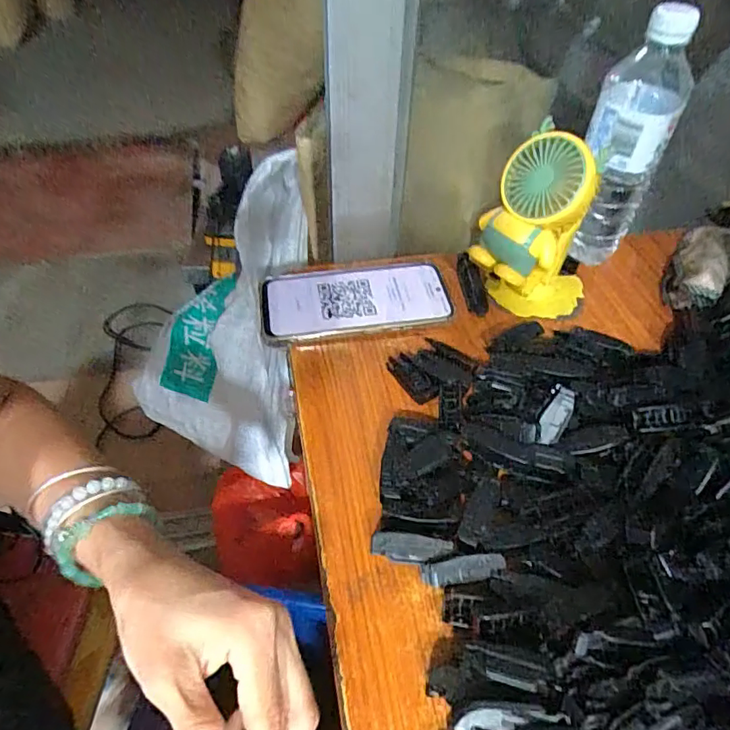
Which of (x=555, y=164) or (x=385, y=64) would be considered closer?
(x=555, y=164)

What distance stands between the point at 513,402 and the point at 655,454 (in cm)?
9.3

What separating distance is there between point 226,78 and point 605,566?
2.110m

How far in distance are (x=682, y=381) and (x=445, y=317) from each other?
0.185 m

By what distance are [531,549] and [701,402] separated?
164mm

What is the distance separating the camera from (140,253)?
1540mm

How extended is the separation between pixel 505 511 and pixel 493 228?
21.2cm

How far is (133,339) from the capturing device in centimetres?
126.8

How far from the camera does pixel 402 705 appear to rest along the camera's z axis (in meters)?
0.274

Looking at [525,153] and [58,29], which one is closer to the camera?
[525,153]

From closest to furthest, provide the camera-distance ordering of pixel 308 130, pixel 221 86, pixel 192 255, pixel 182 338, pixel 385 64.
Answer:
pixel 385 64 < pixel 308 130 < pixel 182 338 < pixel 192 255 < pixel 221 86

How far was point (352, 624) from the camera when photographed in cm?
30.0

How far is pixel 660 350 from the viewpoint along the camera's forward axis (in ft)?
1.455

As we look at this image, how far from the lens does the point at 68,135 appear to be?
1899 millimetres

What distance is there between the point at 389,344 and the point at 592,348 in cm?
16.4

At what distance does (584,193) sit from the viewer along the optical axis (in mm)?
368

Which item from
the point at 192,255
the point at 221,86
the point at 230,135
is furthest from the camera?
the point at 221,86

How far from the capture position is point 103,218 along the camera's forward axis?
1670 mm

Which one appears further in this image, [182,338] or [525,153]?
[182,338]

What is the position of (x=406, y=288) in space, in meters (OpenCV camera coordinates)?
(0.038, -0.068, 0.472)

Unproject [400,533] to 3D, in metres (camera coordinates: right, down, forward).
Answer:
(0.022, 0.101, 0.315)

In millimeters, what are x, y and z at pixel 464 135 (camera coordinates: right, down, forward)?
(137, -317, 725)

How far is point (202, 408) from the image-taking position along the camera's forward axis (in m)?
0.806
